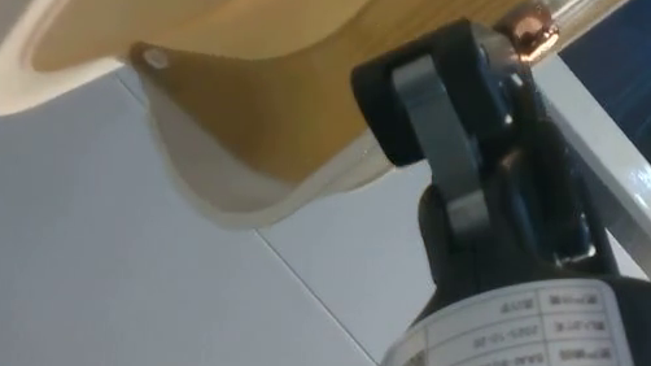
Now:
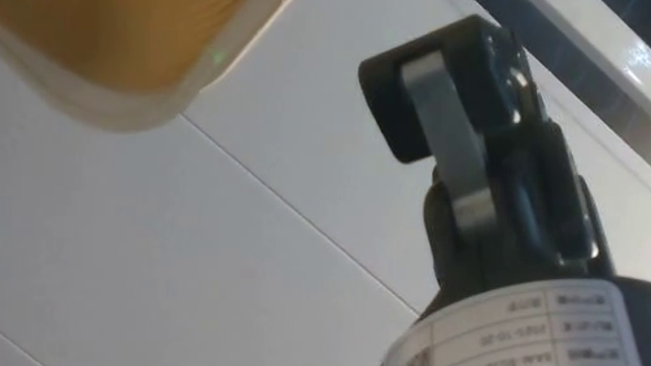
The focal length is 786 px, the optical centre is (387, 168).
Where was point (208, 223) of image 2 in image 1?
[226, 295]
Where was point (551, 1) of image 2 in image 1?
[569, 121]
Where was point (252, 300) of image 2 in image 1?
out of view
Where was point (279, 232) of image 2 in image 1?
[294, 312]
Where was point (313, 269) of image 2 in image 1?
[321, 353]
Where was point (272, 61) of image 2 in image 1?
hidden
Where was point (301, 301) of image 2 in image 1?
out of view
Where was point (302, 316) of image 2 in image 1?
out of view
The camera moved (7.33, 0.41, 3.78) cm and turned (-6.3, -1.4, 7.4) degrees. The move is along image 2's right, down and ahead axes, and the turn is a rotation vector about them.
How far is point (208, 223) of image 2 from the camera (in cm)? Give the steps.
Match in image 1: (226, 295)
Lens distortion: small
Corrected for the turn = (226, 295) rotated by (6.3, 1.4, -7.4) degrees = (260, 225)
Shift in x = 260 - 208 = 52 px
Pixels from centre = 260 - 387 = -127 px
Depth = (focal length · move right - pixels from centre · move ahead) / shift = (786 · 7.33 - (-127) · 3.78) / 52 = (5761.38 - (-480.06)) / 52 = 6241.44 / 52 = 120.0 cm
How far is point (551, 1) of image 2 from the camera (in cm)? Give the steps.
Match in image 1: (569, 121)
Lens distortion: small
Corrected for the turn = (569, 121) rotated by (6.3, 1.4, -7.4) degrees = (579, 8)
Shift in x = 579 - 551 = 28 px
Pixels from centre = 579 - 387 = 192 px
Depth = (focal length · move right - pixels from centre · move ahead) / shift = (786 · 7.33 - 192 · 3.78) / 28 = (5761.38 - 725.76) / 28 = 5035.62 / 28 = 179.8 cm
